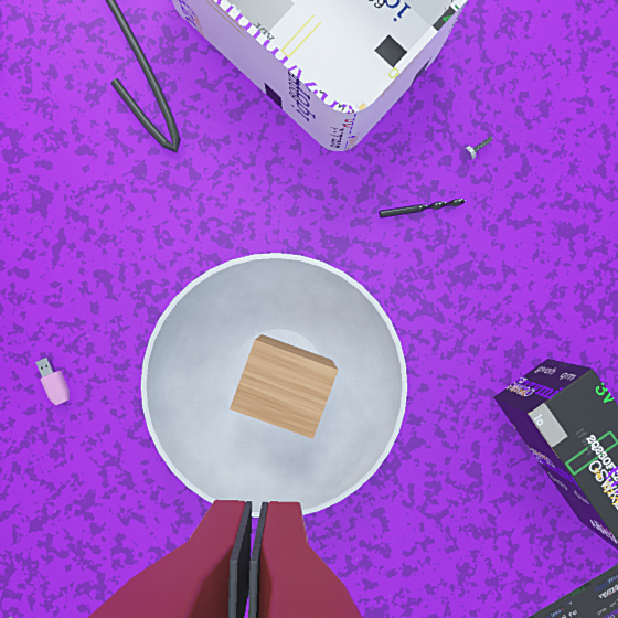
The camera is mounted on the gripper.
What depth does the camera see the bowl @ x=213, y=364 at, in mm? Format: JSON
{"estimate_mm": 343}
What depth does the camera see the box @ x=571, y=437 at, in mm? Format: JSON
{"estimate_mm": 299}
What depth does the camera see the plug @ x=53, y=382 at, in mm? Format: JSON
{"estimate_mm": 337}
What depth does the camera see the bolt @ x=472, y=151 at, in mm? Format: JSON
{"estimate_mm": 342}
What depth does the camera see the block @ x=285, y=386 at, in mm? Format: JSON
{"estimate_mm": 291}
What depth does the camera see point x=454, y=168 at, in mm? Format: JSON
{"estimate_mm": 352}
